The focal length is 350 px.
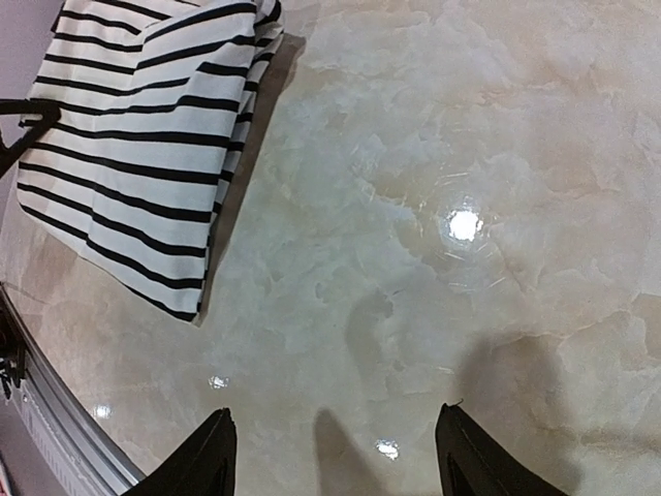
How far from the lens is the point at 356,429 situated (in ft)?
0.449

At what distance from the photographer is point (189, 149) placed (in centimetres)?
16.0

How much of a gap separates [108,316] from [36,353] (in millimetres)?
189

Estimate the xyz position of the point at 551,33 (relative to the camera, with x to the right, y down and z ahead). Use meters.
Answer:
(0.104, -0.101, 0.124)

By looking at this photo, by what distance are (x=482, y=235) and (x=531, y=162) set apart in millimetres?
37

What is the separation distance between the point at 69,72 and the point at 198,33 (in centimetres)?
13.2

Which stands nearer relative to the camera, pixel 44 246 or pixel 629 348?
pixel 629 348

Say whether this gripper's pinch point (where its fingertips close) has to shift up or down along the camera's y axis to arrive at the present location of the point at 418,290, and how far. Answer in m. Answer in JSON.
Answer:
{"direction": "up", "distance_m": 0.035}

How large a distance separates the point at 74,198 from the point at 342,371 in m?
0.231

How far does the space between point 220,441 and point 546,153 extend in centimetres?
15.2

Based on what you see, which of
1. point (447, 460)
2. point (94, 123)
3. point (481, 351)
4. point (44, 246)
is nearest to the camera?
point (447, 460)

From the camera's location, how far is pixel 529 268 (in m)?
0.119

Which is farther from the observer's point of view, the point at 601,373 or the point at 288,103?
the point at 288,103

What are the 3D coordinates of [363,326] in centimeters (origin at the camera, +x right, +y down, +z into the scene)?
(1.3, 3.3, 14.4)

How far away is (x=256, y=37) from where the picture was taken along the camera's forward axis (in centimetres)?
15.2

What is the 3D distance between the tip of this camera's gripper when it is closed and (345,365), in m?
0.051

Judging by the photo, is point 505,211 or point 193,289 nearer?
point 505,211

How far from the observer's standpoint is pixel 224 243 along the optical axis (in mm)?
181

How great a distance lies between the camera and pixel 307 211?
0.163 metres

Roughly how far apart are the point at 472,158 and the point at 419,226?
0.119 ft

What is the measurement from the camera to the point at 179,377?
0.598 ft

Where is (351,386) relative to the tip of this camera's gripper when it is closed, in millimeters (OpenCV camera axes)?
(7, 7, 48)

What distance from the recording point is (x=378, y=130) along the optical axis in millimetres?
154

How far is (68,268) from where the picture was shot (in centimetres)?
26.2

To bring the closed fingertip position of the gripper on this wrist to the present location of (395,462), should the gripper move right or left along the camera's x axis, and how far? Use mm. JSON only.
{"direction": "right", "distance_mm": 25}

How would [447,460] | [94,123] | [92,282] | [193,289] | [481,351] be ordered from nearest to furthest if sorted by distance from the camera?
[447,460] → [481,351] → [193,289] → [94,123] → [92,282]

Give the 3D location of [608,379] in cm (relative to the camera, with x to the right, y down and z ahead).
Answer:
(10.5, 5.0, 9.8)
